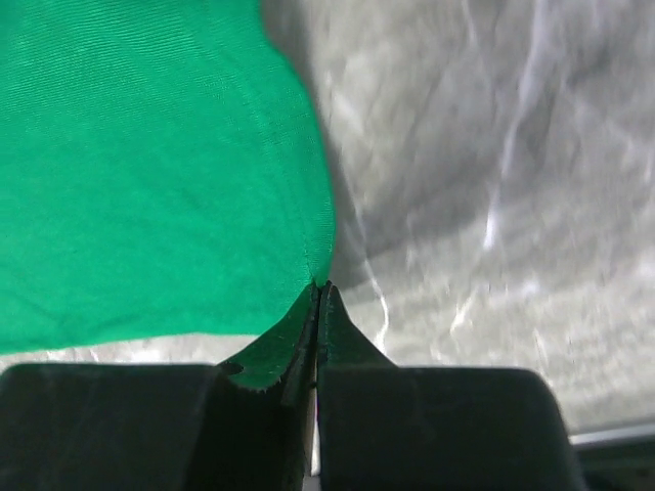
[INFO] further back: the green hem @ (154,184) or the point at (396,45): the green hem @ (154,184)
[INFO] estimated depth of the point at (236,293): 18 cm
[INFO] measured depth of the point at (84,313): 22 cm
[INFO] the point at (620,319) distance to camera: 15 cm
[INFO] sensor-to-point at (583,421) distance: 21 cm
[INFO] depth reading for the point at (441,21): 10 cm
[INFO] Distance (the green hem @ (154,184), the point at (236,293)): 6 cm
